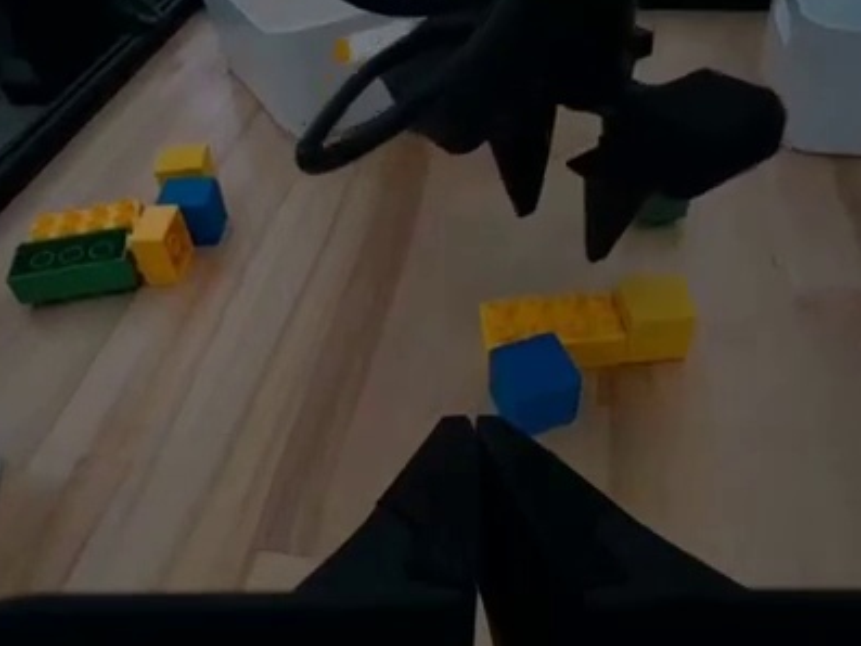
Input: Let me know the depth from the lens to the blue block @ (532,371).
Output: 11.6in
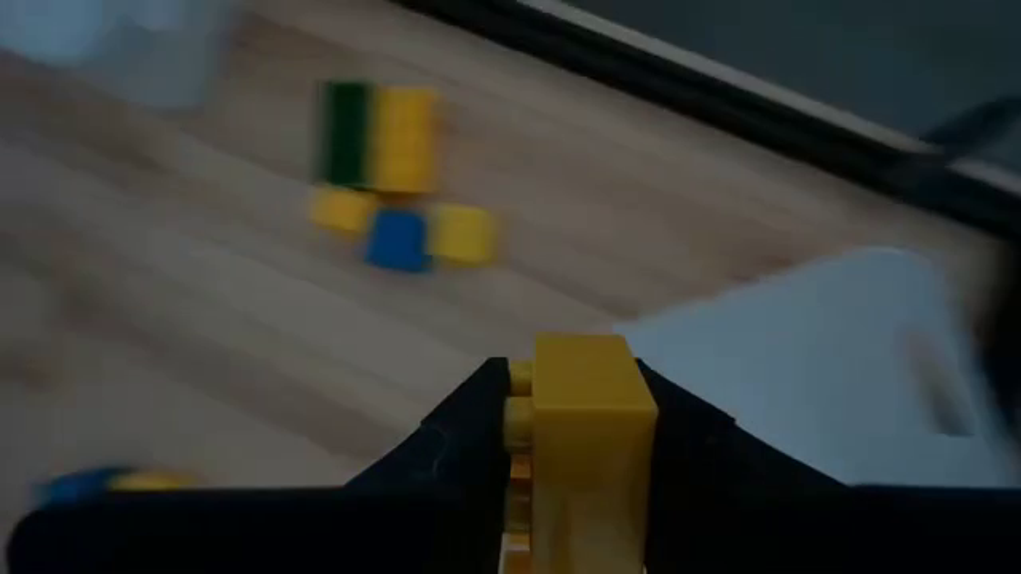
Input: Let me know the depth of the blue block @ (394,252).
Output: 11.3in
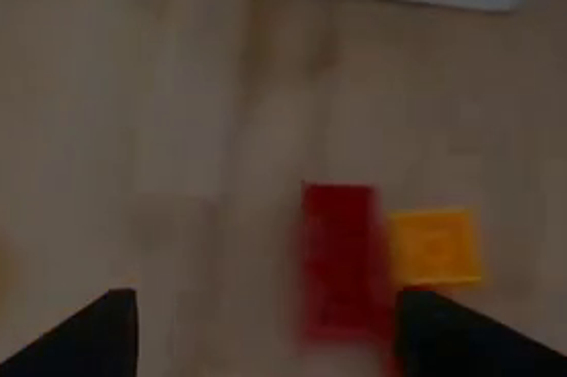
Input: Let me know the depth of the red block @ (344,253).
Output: 10.7in
